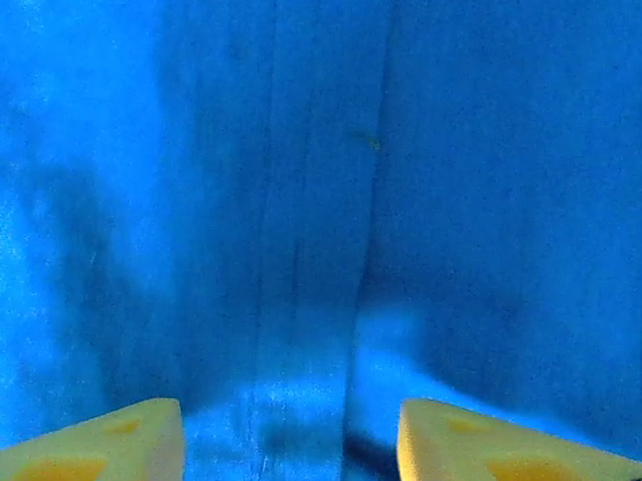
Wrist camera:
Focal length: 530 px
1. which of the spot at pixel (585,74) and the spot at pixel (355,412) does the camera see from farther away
the spot at pixel (355,412)
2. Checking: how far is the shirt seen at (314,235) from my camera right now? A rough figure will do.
9 centimeters
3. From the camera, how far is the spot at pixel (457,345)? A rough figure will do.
10 centimeters
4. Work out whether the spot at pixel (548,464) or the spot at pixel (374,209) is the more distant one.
the spot at pixel (374,209)
